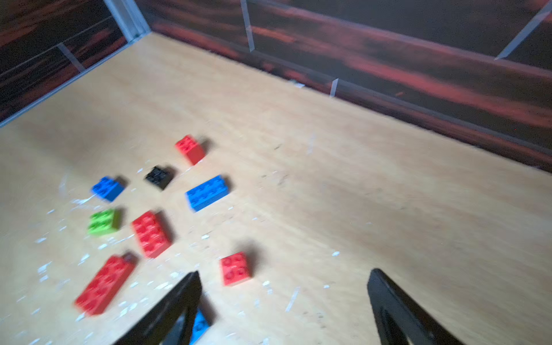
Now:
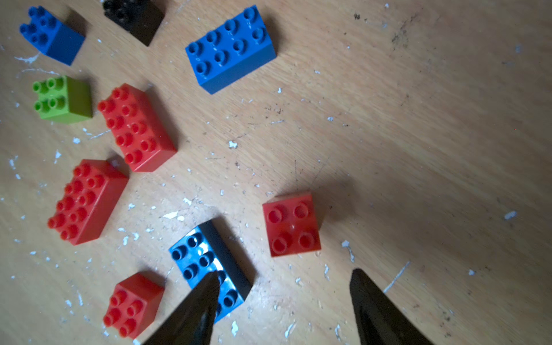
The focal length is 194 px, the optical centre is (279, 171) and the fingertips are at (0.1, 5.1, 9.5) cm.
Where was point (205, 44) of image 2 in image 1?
[197, 190]
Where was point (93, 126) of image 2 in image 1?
[119, 235]
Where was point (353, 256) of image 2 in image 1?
[270, 290]
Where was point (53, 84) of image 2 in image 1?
[106, 213]
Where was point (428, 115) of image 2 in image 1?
[296, 213]
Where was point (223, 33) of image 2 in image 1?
[206, 185]
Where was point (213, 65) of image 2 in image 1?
[199, 199]
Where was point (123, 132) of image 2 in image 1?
[145, 235]
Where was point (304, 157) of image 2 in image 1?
[243, 238]
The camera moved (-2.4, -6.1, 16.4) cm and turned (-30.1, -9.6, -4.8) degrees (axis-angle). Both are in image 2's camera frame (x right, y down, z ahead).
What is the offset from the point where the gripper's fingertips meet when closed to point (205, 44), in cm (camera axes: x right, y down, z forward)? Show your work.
Match in image 1: (197, 190)
Lens distortion: small, but non-square pixels can throw off triangulation
Depth by eye ≈ 14.5 cm
Right of the camera ≈ -5.5 cm
Down from the camera ≈ -8.9 cm
From the fingertips = (right, down, depth) − fingertips = (-5.5, -8.9, 14.5) − (0.1, 5.1, 9.5) = (-5.6, -14.0, 5.0) cm
Between the fingers? no
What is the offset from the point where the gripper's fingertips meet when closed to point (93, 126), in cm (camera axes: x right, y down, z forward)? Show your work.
Match in image 1: (119, 235)
Lens distortion: small
Without the rotation = (119, 235) rotated by (30.1, 9.6, 4.8) degrees = (169, 118)
Disparity in x = 169 − 93 = 76 px
Pixels from centre = 169 − 279 = -110 px
Depth = (focal length × move right − pixels from centre × move ahead) ÷ disparity = (194 × (-2.4) − (-110) × 16.4) ÷ 76 = (-465.6 − (-1804)) ÷ 76 = 1338.4 ÷ 76 = 17.6 cm
Right of the camera ≈ -17.0 cm
Down from the camera ≈ -3.8 cm
From the fingertips = (right, down, depth) − fingertips = (-17.0, -3.8, 17.6) − (0.1, 5.1, 9.5) = (-17.1, -8.9, 8.1) cm
Between the fingers? no
